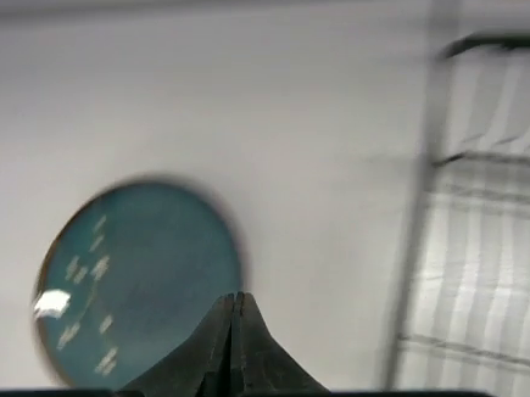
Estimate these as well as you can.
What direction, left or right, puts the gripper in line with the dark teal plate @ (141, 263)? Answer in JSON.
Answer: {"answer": "left"}
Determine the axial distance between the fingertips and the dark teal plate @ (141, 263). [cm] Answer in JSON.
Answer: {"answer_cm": 22.1}
